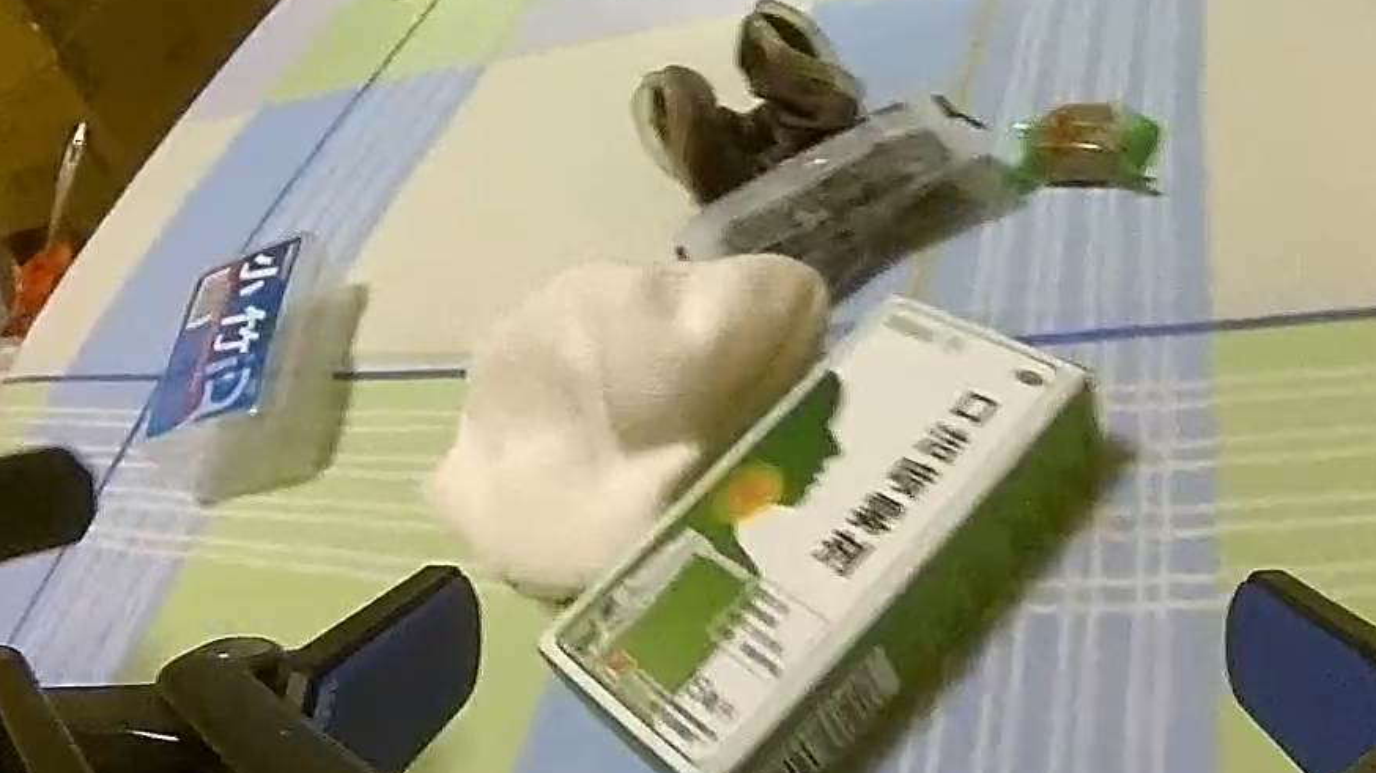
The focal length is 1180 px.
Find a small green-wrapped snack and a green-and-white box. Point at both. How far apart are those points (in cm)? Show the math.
Small green-wrapped snack: pixel (1085, 139), depth ≈ 31.4 cm
Green-and-white box: pixel (838, 548), depth ≈ 22.3 cm
Offset in the image plane ≈ 11.2 cm
Depth offset = 31.4 - 22.3 = 9.1 cm
Distance = √(offset in the image plane² + depth offset²) = √(11.2² + 9.1²) = 14.4 cm
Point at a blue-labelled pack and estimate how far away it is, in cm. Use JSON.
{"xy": [249, 366], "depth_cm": 32.6}
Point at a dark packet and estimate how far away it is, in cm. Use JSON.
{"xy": [855, 191], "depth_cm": 31.0}
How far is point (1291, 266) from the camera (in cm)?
27.8
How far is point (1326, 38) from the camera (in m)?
0.34
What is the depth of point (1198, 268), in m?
0.29
